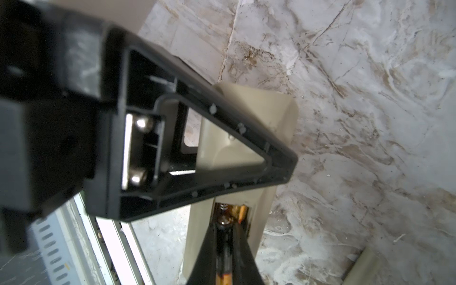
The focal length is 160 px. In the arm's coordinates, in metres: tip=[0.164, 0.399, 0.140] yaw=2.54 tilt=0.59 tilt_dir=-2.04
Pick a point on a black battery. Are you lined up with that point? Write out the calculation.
Black battery: at (223, 252)
Spot straight below the gripper: (222, 232)
Gap right in the image: about 0.001 m
Gap up in the image: about -0.007 m
Image right, in the arm's axes = (cos(yaw), sin(yaw)) = (cos(2.54), sin(2.54)) = (-0.824, 0.566)
Image up, in the arm's axes = (-sin(yaw), cos(yaw)) = (-0.566, -0.824)
Move = gap right * image right + gap up * image up = 0.001 * (-0.824, 0.566) + (-0.007) * (-0.566, -0.824) = (0.003, 0.006) m
Target = tip + move = (0.164, 0.399) + (0.003, 0.006) = (0.167, 0.405) m
Length of the move = sqrt(0.003^2 + 0.006^2) = 0.007 m
Lined up (within 0.02 m)? 0.007 < 0.02, so yes
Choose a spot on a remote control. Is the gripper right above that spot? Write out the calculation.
Remote control: at (268, 115)
Spot straight below the gripper: (222, 232)
Gap right in the image: about 0.024 m
Gap up in the image: about 0.059 m
Image right, in the arm's axes = (cos(yaw), sin(yaw)) = (cos(2.54), sin(2.54)) = (-0.824, 0.566)
Image up, in the arm's axes = (-sin(yaw), cos(yaw)) = (-0.566, -0.824)
Move = gap right * image right + gap up * image up = 0.024 * (-0.824, 0.566) + 0.059 * (-0.566, -0.824) = (-0.053, -0.035) m
Target = tip + move = (0.164, 0.399) + (-0.053, -0.035) = (0.111, 0.364) m
Length of the move = sqrt((-0.053)^2 + (-0.035)^2) = 0.064 m
Lined up (within 0.02 m)? 0.064 >= 0.02, so no
